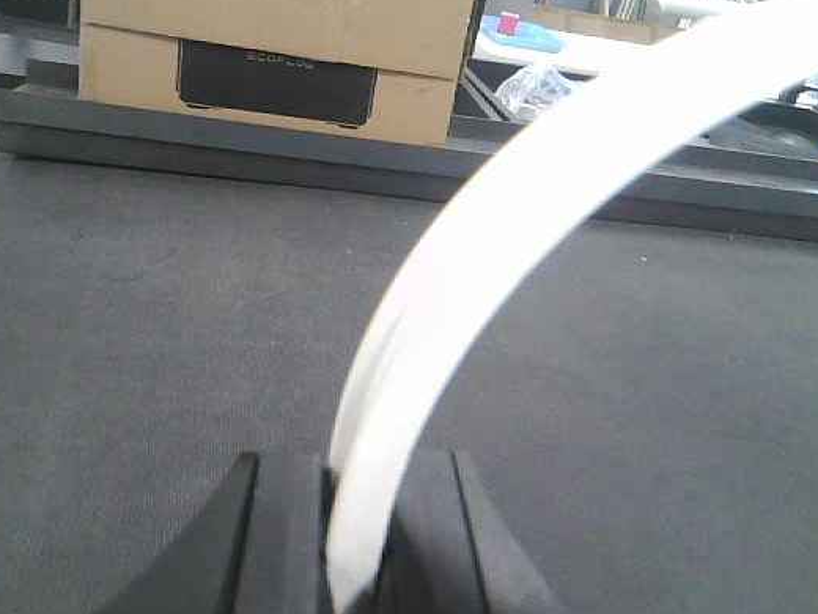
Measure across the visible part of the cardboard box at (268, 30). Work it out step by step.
Real size ≈ 45.2 cm
Opposite edges: (80, 7), (461, 54)
Size in the image = sqrt((461 - 80)^2 + (54 - 7)^2) = 384 px
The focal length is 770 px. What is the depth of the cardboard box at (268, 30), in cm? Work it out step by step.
Distance = focal length * real size / size in the image = 770 * 45.2 / 384 = 90.6 cm
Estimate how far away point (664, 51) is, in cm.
9.0
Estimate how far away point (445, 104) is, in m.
0.993
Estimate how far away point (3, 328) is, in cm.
64.3
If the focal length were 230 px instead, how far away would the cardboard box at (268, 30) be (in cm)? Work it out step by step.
Distance = focal length * real size / size in the image = 230 * 45.2 / 384 = 27.1 cm
